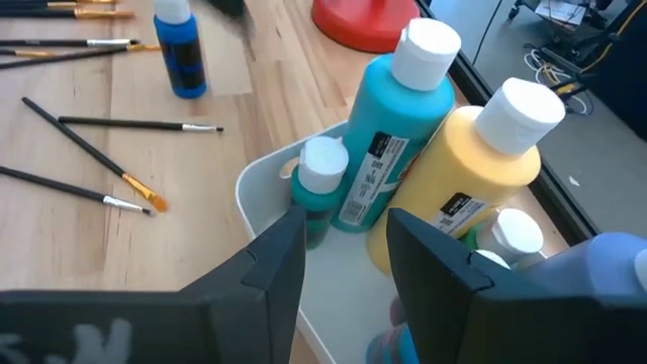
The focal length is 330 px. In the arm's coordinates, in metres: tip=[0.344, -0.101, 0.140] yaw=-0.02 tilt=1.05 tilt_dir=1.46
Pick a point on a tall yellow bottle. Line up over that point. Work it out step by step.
Tall yellow bottle: pixel (475, 187)
Going straight down, the gripper lands at: (311, 327)
Offset right in the image ~ 0.063 m
Offset up in the image ~ 0.039 m
Image right, in the arm's axes = (cos(yaw), sin(yaw)) = (cos(-0.02), sin(-0.02)) = (1.000, -0.020)
Image up, in the arm's axes = (-sin(yaw), cos(yaw)) = (0.020, 1.000)
Move = offset right * image right + offset up * image up = 0.063 * (1.000, -0.020) + 0.039 * (0.020, 1.000) = (0.064, 0.038) m
Goal = tip + move = (0.344, -0.101) + (0.064, 0.038) = (0.408, -0.063) m
Length of the move = sqrt(0.064**2 + 0.038**2) = 0.074 m
Lined up already (within 0.02 m)? 0.074 >= 0.02, so no
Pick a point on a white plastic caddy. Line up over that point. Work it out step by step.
White plastic caddy: pixel (265, 182)
Going straight down, the gripper lands at: (311, 327)
Offset right in the image ~ -0.036 m
Offset up in the image ~ 0.083 m
Image right, in the arm's axes = (cos(yaw), sin(yaw)) = (cos(-0.02), sin(-0.02)) = (1.000, -0.020)
Image up, in the arm's axes = (-sin(yaw), cos(yaw)) = (0.020, 1.000)
Move = offset right * image right + offset up * image up = -0.036 * (1.000, -0.020) + 0.083 * (0.020, 1.000) = (-0.034, 0.084) m
Goal = tip + move = (0.344, -0.101) + (-0.034, 0.084) = (0.310, -0.017) m
Length of the move = sqrt((-0.034)**2 + 0.084**2) = 0.091 m
Lined up already (within 0.02 m)? 0.091 >= 0.02, so no
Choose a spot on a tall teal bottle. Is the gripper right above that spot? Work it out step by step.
Tall teal bottle: pixel (389, 151)
Going straight down, the gripper lands at: (311, 327)
Offset right in the image ~ 0.033 m
Offset up in the image ~ 0.073 m
Image right, in the arm's axes = (cos(yaw), sin(yaw)) = (cos(-0.02), sin(-0.02)) = (1.000, -0.020)
Image up, in the arm's axes = (-sin(yaw), cos(yaw)) = (0.020, 1.000)
Move = offset right * image right + offset up * image up = 0.033 * (1.000, -0.020) + 0.073 * (0.020, 1.000) = (0.034, 0.072) m
Goal = tip + move = (0.344, -0.101) + (0.034, 0.072) = (0.378, -0.029) m
Length of the move = sqrt(0.034**2 + 0.072**2) = 0.080 m
Lined up (within 0.02 m)? 0.080 >= 0.02, so no
